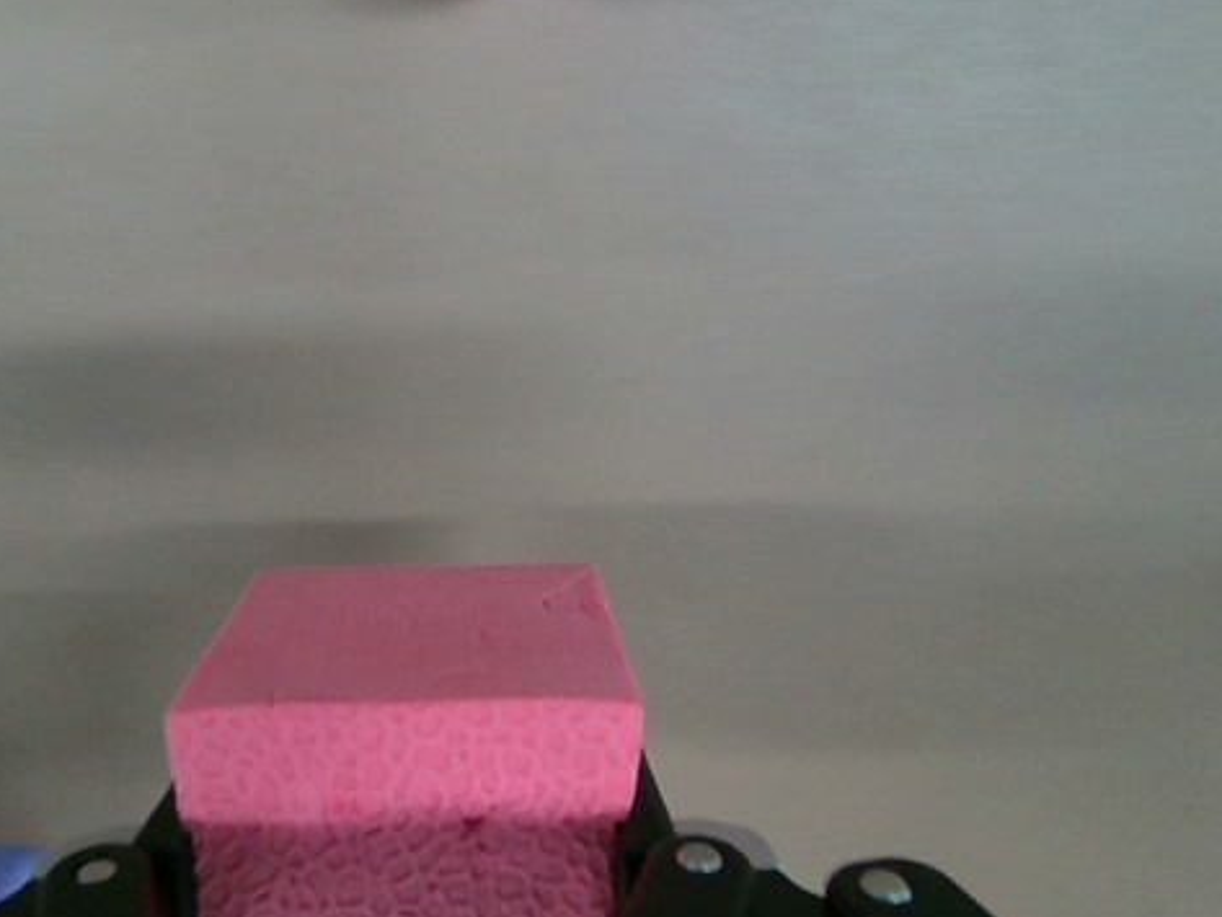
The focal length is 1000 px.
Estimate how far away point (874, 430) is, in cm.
24.9
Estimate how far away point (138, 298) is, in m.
0.249
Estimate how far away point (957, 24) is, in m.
0.232
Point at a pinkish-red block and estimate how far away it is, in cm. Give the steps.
Location: (404, 740)
Edges: (179, 791), (631, 791)
Size in pixels = 631 - 179 = 452 px
Physical size ~ 5.5 cm
Depth = focal length * physical size / size in pixels = 1000 * 5.5 / 452 = 12.2 cm
